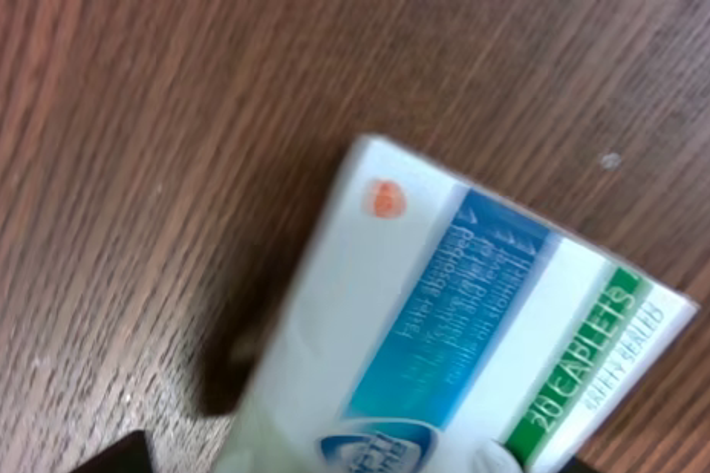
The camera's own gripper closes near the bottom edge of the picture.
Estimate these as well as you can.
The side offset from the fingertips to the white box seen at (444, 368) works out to 0.015 meters to the right.
